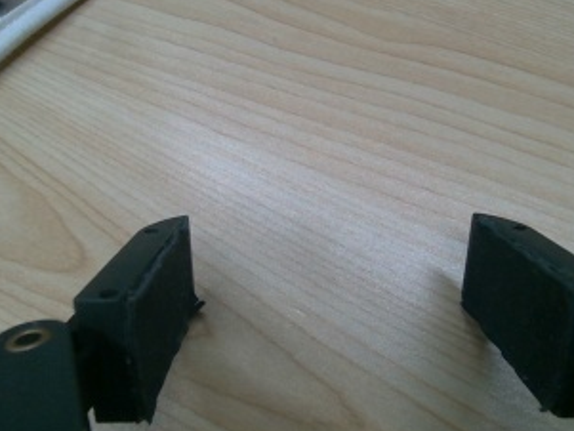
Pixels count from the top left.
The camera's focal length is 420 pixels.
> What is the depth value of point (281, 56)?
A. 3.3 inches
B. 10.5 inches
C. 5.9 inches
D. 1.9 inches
C. 5.9 inches
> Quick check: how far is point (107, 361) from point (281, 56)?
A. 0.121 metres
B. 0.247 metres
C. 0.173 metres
A. 0.121 metres
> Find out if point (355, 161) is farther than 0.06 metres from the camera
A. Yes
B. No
A. Yes
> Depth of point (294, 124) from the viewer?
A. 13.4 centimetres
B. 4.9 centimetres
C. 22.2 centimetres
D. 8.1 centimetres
A. 13.4 centimetres
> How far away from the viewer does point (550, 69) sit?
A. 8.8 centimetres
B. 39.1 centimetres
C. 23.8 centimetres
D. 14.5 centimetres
D. 14.5 centimetres
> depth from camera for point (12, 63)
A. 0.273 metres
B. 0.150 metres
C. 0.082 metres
B. 0.150 metres
